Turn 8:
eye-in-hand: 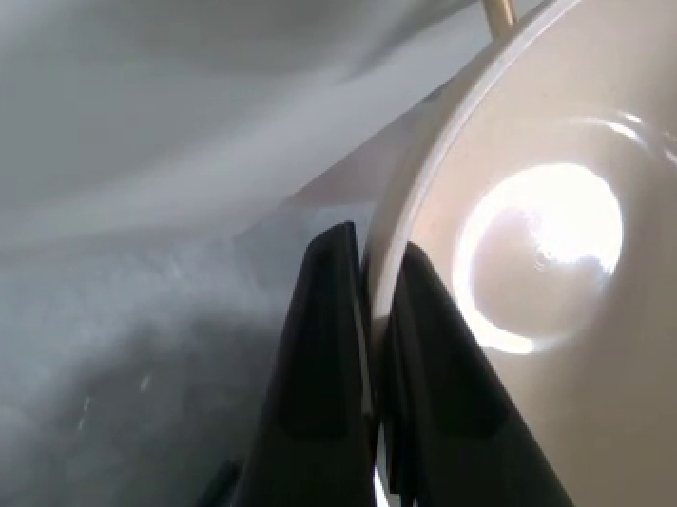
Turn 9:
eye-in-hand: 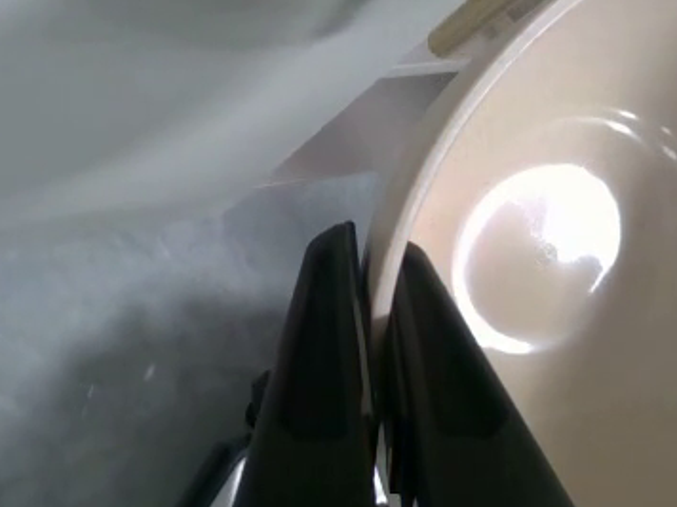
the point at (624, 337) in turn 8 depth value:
17.6 centimetres
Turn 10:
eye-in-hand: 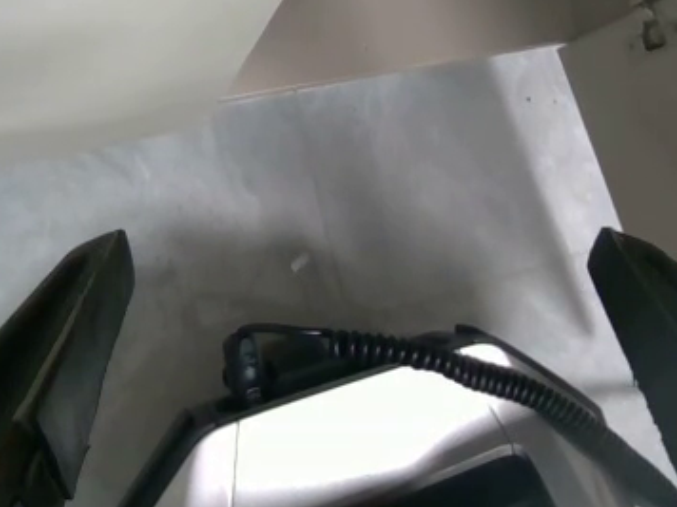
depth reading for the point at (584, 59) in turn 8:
14.0 centimetres
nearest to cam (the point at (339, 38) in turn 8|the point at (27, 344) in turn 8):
the point at (339, 38) in turn 8
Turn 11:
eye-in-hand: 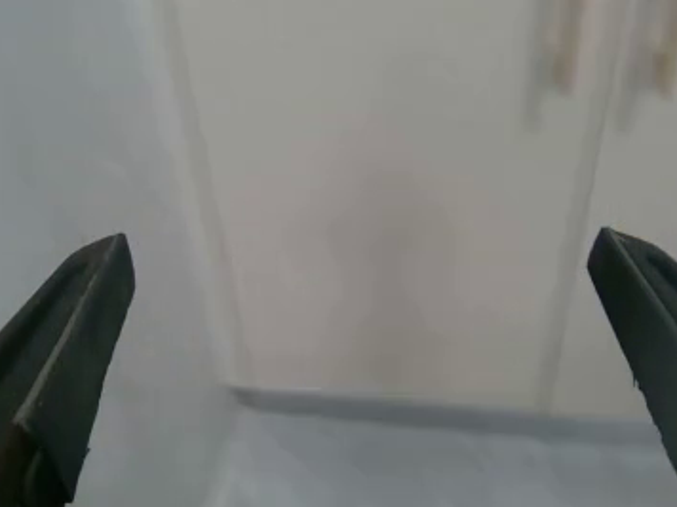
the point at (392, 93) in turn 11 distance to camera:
59.5 centimetres
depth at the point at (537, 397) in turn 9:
17.2 centimetres
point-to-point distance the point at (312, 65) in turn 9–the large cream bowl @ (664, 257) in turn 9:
15.9 centimetres
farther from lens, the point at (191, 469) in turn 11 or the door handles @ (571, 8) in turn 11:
the point at (191, 469) in turn 11
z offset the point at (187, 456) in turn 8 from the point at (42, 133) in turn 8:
48.9 centimetres
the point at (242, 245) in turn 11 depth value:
72.9 centimetres
